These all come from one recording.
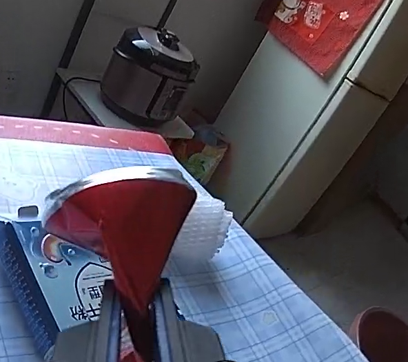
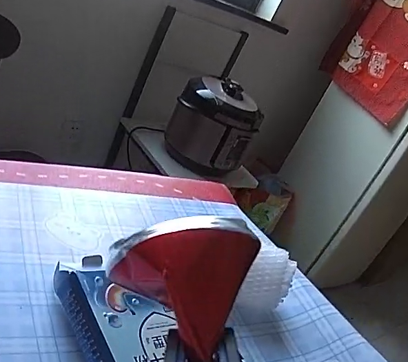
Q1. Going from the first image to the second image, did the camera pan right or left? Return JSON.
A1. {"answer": "left"}

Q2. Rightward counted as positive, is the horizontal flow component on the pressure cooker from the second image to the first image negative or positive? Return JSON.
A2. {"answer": "negative"}

